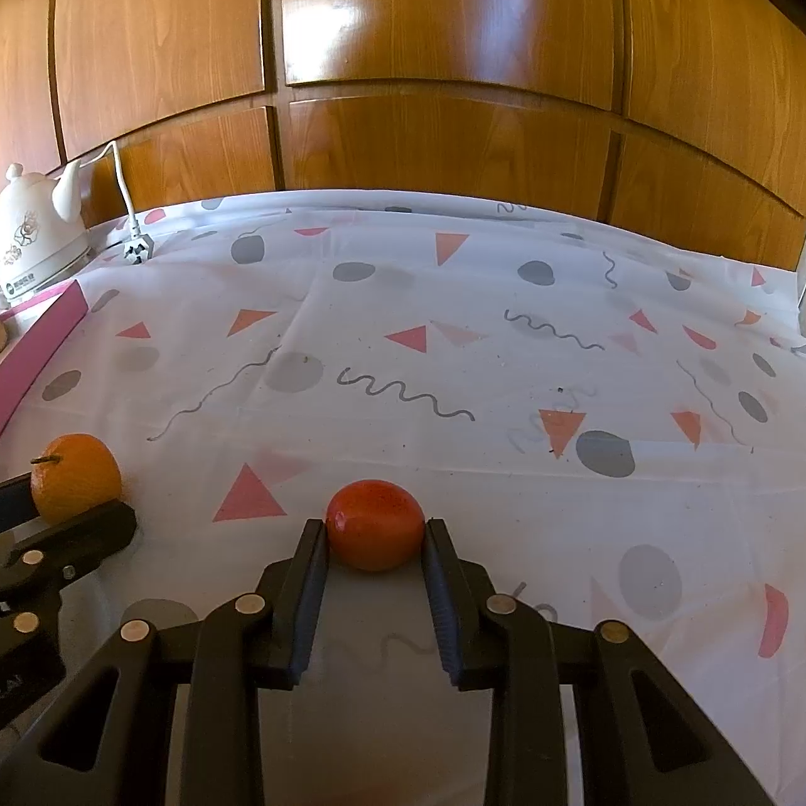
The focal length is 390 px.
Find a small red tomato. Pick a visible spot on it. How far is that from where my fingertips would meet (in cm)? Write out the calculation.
Where the fingertips would meet: pixel (376, 533), depth ≈ 12.9 cm
Small red tomato: pixel (373, 518), depth ≈ 10.9 cm
Ahead = object depth − fingertip depth = 10.9 − 12.9 = -2.0 cm
Right of the fingertips ≈ -0.1 cm
Down from the fingertips ≈ -1.0 cm
Straight-line distance = √(ahead² + right² + down²) = √((-2.0)² + (-0.1)² + (-1.0)²) = 2.2 cm
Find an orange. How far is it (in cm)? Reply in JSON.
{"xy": [76, 476], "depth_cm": 10.5}
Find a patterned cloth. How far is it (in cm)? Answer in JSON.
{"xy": [614, 413], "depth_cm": 16.7}
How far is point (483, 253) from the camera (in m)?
0.263
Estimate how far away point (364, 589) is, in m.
0.112
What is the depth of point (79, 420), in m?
0.161
